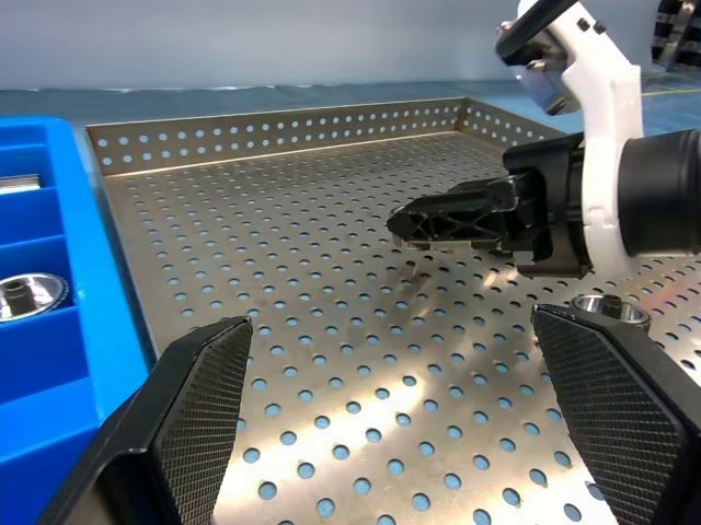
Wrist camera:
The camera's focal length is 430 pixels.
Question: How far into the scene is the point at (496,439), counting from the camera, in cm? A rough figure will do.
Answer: 18 centimetres

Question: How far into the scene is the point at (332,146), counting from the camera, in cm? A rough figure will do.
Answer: 44 centimetres

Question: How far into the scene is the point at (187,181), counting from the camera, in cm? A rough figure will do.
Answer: 34 centimetres

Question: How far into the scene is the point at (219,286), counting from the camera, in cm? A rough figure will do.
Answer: 24 centimetres

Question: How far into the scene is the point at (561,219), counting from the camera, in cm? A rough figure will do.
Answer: 18 centimetres

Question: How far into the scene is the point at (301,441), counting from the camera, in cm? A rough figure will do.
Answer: 17 centimetres

